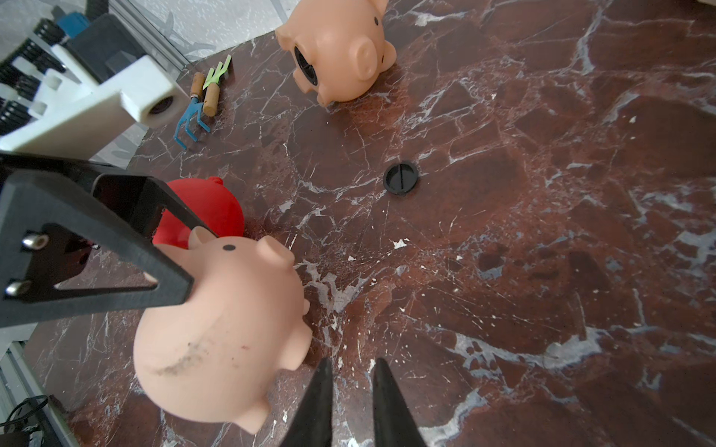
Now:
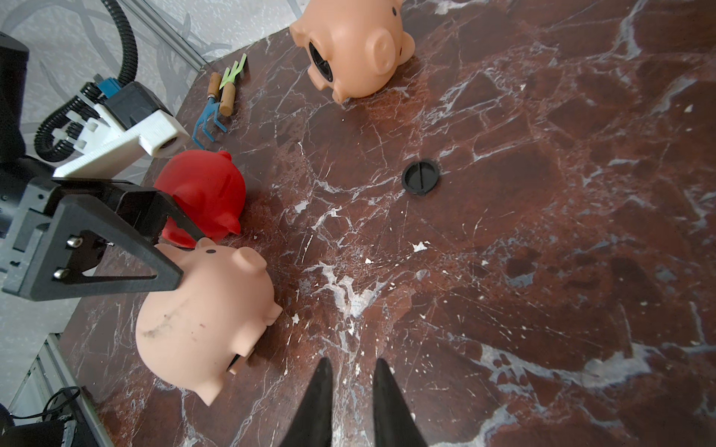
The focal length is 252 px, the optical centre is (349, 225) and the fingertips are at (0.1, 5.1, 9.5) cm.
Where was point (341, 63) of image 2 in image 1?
[325, 68]
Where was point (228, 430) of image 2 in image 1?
[210, 430]
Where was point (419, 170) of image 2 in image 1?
[400, 172]
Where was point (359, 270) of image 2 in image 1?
[342, 267]
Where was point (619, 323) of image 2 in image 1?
[575, 309]
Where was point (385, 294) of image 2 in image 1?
[367, 289]
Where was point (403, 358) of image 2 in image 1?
[384, 350]
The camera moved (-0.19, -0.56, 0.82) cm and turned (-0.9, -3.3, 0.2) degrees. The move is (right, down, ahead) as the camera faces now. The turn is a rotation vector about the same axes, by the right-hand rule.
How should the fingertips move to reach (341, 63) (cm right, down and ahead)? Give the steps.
Match in image 1: (325, 68)
Lens distortion: small
With the camera's turn undone = (325, 68) rotated by (0.9, 3.3, -0.2) degrees = (339, 63)
Parallax in x = 339 - 341 = -2 px, too small to triangulate
Estimated depth ≈ 26.4 cm
Right of the camera ≈ -0.9 cm
Down from the camera ≈ -15.9 cm
From the fingertips = (right, down, depth) - fingertips = (-0.9, -15.9, 26.4) - (0.1, 5.1, 9.5) = (-1.0, -21.0, 16.9) cm
Between the fingers? no
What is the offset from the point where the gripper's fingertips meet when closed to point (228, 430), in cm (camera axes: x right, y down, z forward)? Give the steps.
Match in image 1: (210, 430)
Lens distortion: small
With the camera's turn undone = (210, 430) rotated by (0.9, 3.3, -0.2) degrees = (231, 418)
Parallax in y = 418 - 430 = -12 px
Pixels from centre = 418 - 225 = 193 px
Depth = (focal length × move down - pixels from centre × move ahead) / parallax = (252 × (-0.56) - 193 × 0.82) / (-12) = (-141.12 - 158.26) / (-12) = -299.38 / (-12) = 24.9 cm
Right of the camera ≈ -12.0 cm
Down from the camera ≈ 18.9 cm
From the fingertips = (right, down, depth) - fingertips = (-12.0, 18.9, 24.9) - (0.1, 5.1, 9.5) = (-12.1, 13.8, 15.4) cm
Between the fingers? no
